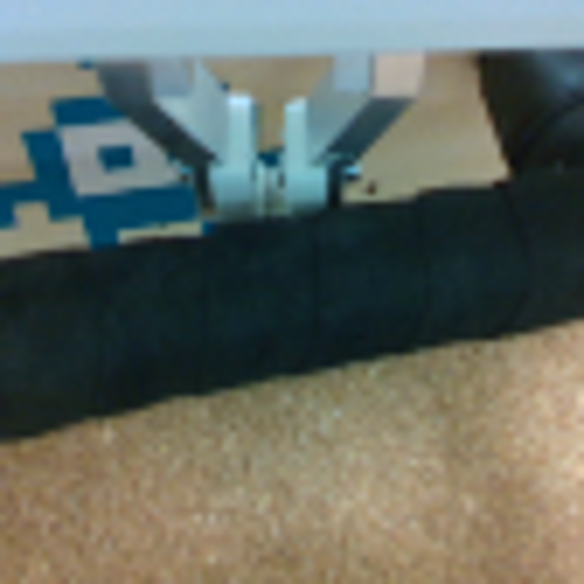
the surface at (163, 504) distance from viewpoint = 10.2 in
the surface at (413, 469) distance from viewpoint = 10.7 in
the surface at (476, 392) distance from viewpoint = 11.4 in
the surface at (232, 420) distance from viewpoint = 10.9 in
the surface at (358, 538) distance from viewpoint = 10.1 in
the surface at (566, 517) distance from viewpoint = 10.4 in
